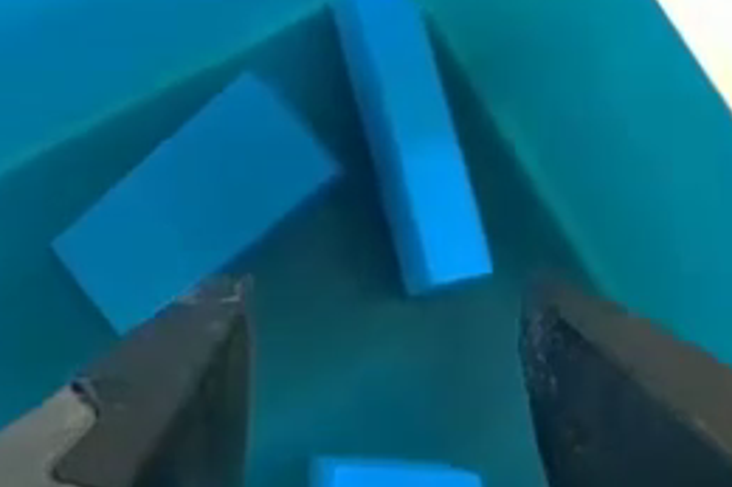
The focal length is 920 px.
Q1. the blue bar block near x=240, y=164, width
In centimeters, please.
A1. I'd estimate 3 centimeters.

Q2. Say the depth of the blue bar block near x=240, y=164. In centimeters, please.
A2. 20 centimeters.

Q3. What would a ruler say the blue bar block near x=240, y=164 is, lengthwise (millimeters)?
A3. Best guess, 61 millimeters.

